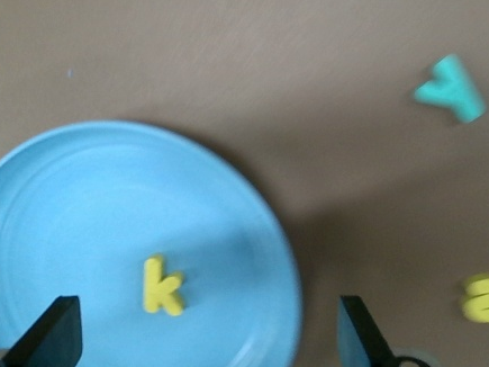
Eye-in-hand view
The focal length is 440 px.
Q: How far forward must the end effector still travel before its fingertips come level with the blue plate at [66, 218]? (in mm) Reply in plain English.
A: Around 91 mm forward.
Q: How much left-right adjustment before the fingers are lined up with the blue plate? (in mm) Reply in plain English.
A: 90 mm to the left, roughly.
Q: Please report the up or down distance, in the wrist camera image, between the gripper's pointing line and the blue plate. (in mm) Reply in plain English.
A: 8 mm up in the wrist view.
